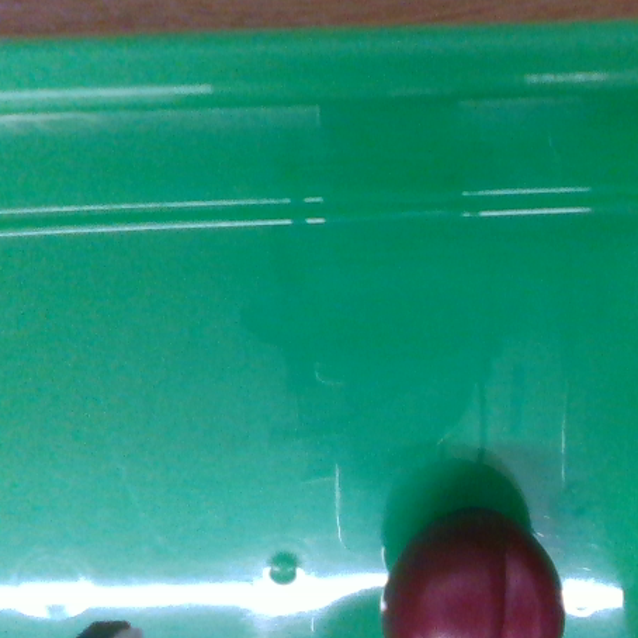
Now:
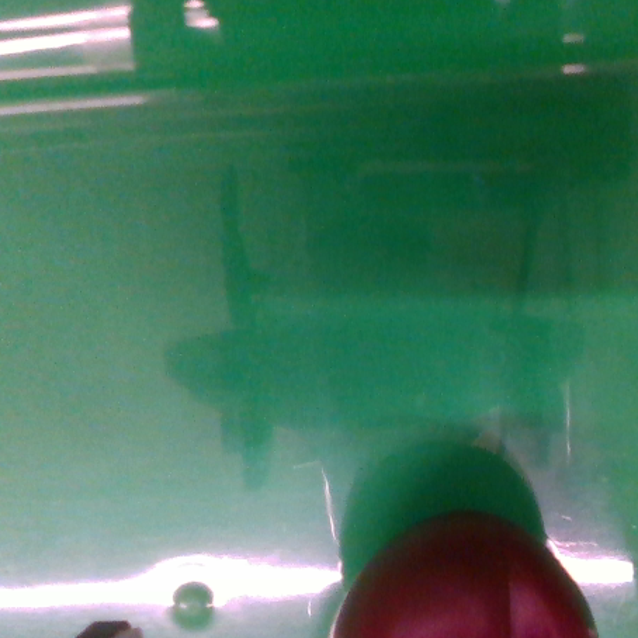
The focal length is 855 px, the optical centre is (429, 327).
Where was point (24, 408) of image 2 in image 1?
[175, 426]
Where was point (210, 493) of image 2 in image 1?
[297, 490]
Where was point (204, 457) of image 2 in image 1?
[295, 464]
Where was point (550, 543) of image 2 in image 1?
[535, 534]
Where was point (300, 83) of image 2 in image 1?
[373, 214]
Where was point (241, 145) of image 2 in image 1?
[332, 254]
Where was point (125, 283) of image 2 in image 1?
[249, 343]
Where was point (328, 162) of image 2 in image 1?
[389, 266]
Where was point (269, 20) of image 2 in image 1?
[355, 173]
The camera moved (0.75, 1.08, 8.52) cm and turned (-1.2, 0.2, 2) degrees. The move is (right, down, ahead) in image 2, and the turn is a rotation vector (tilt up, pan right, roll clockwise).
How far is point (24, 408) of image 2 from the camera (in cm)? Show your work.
Match in image 1: (175, 426)
Lens distortion: small
With the camera's turn undone = (175, 426) rotated by (1.2, -0.2, -2) degrees = (176, 417)
Parallax in x = 176 - 24 = 152 px
Pixels from centre = 176 - 429 = -253 px
Depth = (focal length * move right - pixels from centre * move ahead) / parallax = (855 * 0.75 - (-253) * 8.52) / 152 = (641.25 - (-2155.56)) / 152 = 2796.81 / 152 = 18.4 cm
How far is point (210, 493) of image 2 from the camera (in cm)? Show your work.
Match in image 1: (297, 490)
Lens distortion: small
With the camera's turn undone = (297, 490) rotated by (1.2, -0.2, -2) degrees = (300, 476)
Parallax in x = 300 - 210 = 90 px
Pixels from centre = 300 - 429 = -129 px
Depth = (focal length * move right - pixels from centre * move ahead) / parallax = (855 * 0.75 - (-129) * 8.52) / 90 = (641.25 - (-1099.08)) / 90 = 1740.33 / 90 = 19.3 cm
